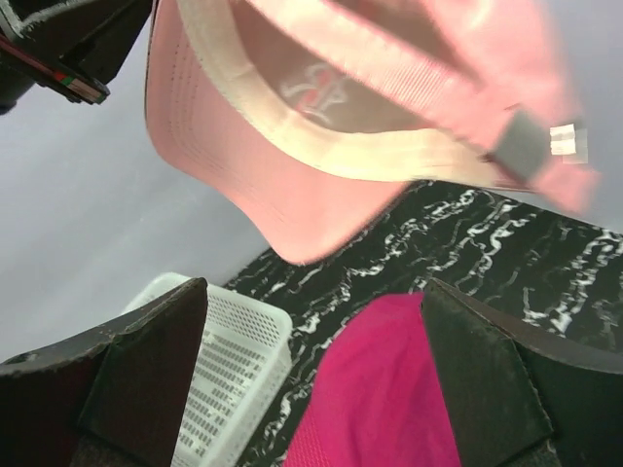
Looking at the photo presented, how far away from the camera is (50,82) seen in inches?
8.32

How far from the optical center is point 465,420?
4.14 inches

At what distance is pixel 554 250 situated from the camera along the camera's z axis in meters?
0.581

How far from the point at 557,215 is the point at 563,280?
0.134 meters

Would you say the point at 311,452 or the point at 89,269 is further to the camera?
the point at 89,269

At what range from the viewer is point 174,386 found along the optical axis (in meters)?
0.115

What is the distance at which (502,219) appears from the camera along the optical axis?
0.659m

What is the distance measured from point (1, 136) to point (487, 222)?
76.0 cm

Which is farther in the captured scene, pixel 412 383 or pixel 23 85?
pixel 412 383

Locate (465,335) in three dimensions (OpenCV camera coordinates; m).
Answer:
(0.042, 0.027, 0.105)

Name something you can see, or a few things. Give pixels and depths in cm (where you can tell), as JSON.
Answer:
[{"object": "pink hat", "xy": [321, 156]}, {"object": "magenta hat", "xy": [389, 389], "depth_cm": 27.8}]

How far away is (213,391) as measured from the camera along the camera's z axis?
2.030 ft

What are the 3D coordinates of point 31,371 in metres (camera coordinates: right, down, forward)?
(-0.047, 0.022, 0.062)

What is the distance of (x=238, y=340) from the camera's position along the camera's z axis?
67.1 cm

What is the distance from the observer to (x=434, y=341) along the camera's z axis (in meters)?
0.132

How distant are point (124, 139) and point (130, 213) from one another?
12.9cm

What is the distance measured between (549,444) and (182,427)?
633 millimetres

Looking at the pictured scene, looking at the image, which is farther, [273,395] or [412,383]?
[273,395]
